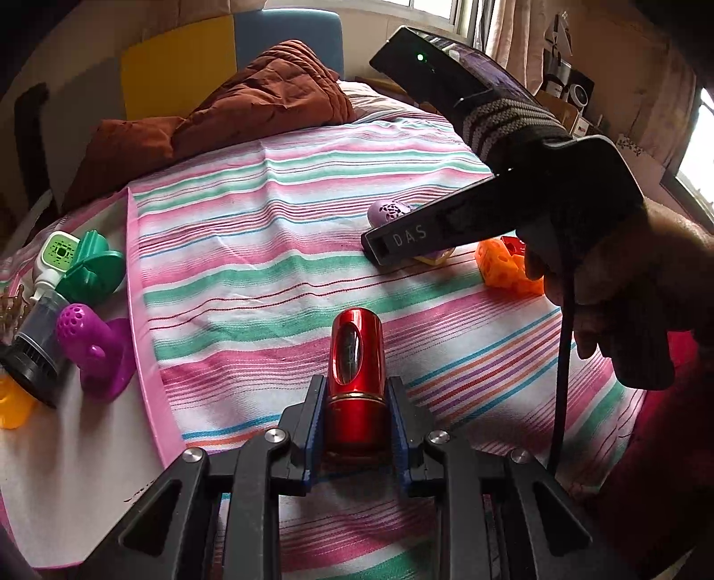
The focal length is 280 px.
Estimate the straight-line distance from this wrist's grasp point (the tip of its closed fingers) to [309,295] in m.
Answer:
0.06

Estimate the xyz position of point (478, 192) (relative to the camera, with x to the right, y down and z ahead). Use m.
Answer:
(0.042, -0.041, 0.081)

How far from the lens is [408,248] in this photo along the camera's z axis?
11.9 cm

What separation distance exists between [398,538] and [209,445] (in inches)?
3.61

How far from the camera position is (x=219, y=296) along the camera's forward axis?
15.5 cm

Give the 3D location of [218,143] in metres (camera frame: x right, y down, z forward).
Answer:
(-0.191, -0.237, 0.298)

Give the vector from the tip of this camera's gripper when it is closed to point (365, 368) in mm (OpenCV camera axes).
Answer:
(5, -12, -20)

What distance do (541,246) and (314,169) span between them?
254 millimetres

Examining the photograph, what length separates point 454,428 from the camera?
0.384 feet

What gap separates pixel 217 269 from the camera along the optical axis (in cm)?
16.9

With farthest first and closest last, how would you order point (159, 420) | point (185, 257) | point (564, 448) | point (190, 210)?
1. point (190, 210)
2. point (185, 257)
3. point (564, 448)
4. point (159, 420)

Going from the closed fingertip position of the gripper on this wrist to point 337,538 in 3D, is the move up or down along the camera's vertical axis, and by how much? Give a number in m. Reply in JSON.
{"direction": "down", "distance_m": 0.057}

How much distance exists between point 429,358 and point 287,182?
218mm

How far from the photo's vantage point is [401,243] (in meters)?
0.12

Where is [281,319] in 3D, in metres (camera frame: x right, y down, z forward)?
(-0.041, 0.004, 0.150)

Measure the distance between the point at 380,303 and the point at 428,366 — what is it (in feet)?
0.16

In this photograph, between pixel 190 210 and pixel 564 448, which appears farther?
pixel 190 210

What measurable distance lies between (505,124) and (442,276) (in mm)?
126

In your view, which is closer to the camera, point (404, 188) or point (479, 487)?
point (479, 487)

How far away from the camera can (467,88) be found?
6.7cm

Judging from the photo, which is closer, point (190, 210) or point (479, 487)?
point (479, 487)

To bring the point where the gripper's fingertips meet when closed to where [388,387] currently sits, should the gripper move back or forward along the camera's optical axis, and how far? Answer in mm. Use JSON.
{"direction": "back", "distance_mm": 21}

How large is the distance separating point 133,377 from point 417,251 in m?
0.16

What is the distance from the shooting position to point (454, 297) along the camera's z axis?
0.17 m

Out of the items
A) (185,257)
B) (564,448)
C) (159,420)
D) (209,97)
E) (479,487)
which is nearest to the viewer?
(479,487)

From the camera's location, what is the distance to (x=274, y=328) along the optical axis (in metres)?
0.15

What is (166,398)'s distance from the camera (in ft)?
0.36
